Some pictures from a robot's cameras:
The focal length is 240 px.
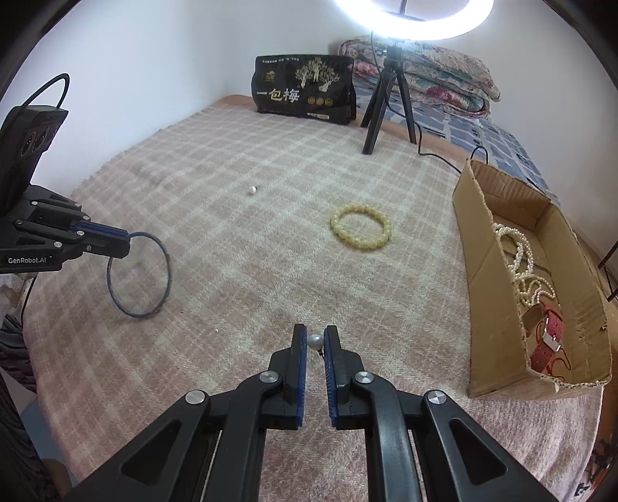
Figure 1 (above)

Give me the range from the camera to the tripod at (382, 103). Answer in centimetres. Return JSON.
{"answer_cm": 29}
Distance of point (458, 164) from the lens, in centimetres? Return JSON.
{"answer_cm": 34}
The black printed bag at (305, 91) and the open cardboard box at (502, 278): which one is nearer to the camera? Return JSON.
{"answer": "open cardboard box"}
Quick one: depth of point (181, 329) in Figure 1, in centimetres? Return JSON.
{"answer_cm": 15}
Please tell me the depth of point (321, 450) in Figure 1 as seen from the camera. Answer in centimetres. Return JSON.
{"answer_cm": 11}
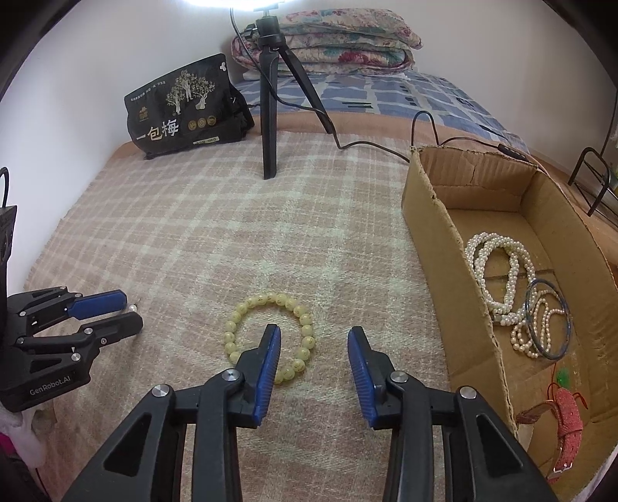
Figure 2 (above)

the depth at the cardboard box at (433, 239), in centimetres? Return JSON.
{"answer_cm": 13}
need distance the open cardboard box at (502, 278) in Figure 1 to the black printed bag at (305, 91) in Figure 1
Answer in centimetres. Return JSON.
{"answer_cm": 47}
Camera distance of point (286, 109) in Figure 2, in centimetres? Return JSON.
{"answer_cm": 43}
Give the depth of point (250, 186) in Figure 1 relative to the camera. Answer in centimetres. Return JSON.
{"answer_cm": 26}
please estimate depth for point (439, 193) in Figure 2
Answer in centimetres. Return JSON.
{"answer_cm": 18}
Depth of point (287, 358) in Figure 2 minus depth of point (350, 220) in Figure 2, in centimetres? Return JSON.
{"answer_cm": -6}
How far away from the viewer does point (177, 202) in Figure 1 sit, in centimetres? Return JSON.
{"answer_cm": 24}
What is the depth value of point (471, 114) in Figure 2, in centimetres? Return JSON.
{"answer_cm": 45}
